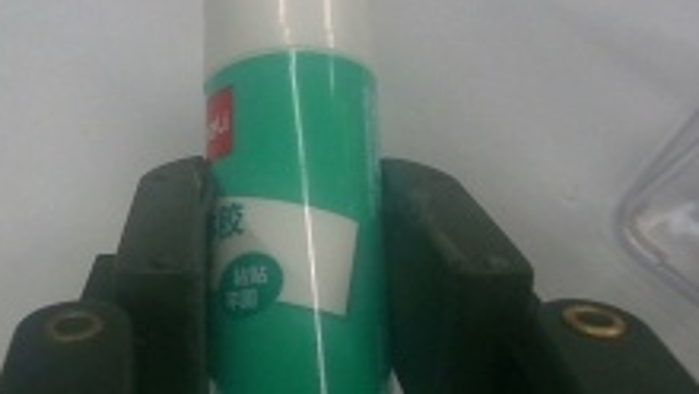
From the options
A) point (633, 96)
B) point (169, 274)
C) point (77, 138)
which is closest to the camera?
point (169, 274)

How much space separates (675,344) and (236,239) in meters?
0.105

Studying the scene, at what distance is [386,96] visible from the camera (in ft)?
0.526

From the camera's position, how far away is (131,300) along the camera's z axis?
0.067 metres

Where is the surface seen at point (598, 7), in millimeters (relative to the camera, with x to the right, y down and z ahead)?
(59, -45, 178)

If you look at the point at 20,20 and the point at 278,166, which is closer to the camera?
the point at 278,166

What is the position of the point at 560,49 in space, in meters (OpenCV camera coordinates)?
(0.048, -0.034, 0.171)

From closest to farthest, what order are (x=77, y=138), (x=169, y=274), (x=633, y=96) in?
1. (x=169, y=274)
2. (x=77, y=138)
3. (x=633, y=96)

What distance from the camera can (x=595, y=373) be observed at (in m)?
0.066

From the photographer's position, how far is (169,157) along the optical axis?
0.148m

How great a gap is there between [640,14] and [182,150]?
0.114 m

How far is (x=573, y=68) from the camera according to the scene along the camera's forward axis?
0.169 meters

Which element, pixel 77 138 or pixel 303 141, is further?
pixel 77 138

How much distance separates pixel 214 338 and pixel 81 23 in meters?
0.114

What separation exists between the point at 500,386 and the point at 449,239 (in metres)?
0.016

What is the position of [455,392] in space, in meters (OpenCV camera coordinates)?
(0.011, 0.021, 0.074)

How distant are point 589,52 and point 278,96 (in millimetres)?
114

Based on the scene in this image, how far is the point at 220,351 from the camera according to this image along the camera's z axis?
74mm

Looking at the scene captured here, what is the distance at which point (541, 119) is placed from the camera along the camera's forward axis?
163mm

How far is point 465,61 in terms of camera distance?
6.57 inches

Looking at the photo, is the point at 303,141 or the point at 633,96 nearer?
the point at 303,141

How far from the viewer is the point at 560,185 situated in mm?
156

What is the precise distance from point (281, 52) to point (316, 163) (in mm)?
14
